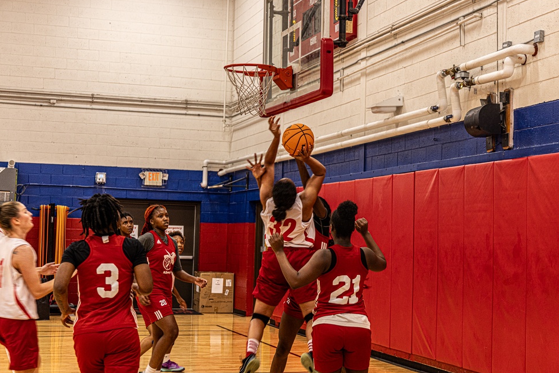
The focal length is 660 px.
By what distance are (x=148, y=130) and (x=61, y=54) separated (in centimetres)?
227

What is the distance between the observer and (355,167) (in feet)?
29.9

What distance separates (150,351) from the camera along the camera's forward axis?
851cm

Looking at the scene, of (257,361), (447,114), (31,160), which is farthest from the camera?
(31,160)

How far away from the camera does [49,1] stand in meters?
13.1

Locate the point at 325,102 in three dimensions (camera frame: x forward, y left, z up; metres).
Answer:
(10.17, -0.72, 1.30)

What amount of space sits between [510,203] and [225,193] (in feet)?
27.6

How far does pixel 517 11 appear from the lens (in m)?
6.40

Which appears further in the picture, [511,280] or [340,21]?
[340,21]

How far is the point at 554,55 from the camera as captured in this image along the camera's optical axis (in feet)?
19.4

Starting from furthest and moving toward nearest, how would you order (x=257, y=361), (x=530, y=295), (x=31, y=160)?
(x=31, y=160)
(x=530, y=295)
(x=257, y=361)

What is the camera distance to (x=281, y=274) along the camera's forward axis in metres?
5.17

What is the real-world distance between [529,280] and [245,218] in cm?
762

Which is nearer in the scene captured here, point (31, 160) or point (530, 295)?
point (530, 295)

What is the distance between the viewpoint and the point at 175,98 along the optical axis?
13656mm

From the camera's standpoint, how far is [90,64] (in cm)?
1325

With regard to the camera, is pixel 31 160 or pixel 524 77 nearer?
pixel 524 77

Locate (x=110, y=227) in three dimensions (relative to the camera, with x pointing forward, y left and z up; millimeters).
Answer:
(3725, 960, -235)

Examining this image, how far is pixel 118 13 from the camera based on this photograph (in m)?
13.5

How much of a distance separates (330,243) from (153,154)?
26.5ft

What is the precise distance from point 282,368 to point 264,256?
95cm

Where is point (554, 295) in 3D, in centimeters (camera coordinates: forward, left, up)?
(561, -235, -93)

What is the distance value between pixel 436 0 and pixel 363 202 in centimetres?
266
